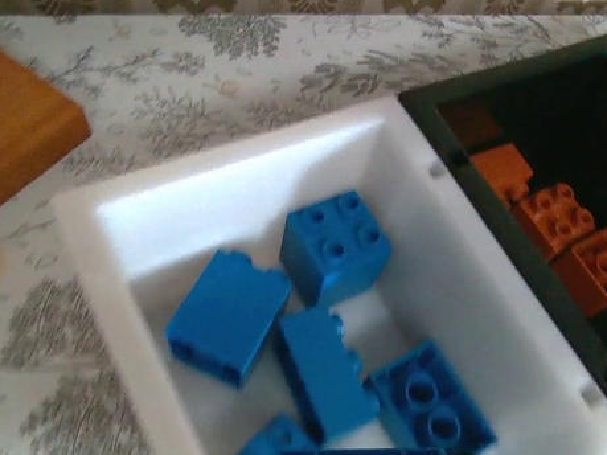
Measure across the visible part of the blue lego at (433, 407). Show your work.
True size ≈ 3.4 cm
Endpoints: (391, 435), (463, 389)
Size in the image = √((463 − 391)² + (435 − 389)²) = 85 px
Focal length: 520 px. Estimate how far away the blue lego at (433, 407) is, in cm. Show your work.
Depth = focal length × true size / size in the image = 520 × 3.4 / 85 = 20.8 cm
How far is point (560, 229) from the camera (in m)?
0.254
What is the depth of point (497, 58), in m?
0.330
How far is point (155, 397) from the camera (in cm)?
13.0
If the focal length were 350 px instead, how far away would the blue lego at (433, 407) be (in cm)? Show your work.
Depth = focal length × true size / size in the image = 350 × 3.4 / 85 = 14.0 cm
